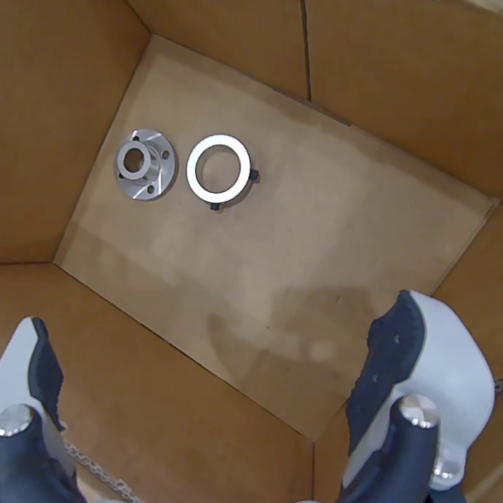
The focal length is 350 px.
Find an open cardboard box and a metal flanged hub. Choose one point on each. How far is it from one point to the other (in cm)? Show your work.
Open cardboard box: pixel (386, 62), depth ~ 15.6 cm
Metal flanged hub: pixel (144, 164), depth ~ 27.2 cm
Offset across the image ~ 13.9 cm
Depth offset = 27.2 - 15.6 = 11.6 cm
Distance = sqrt(offset across the image**2 + depth offset**2) = sqrt(13.9**2 + 11.6**2) = 18.1 cm
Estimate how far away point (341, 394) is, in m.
0.271
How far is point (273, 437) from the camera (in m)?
0.260
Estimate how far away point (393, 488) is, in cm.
6.6
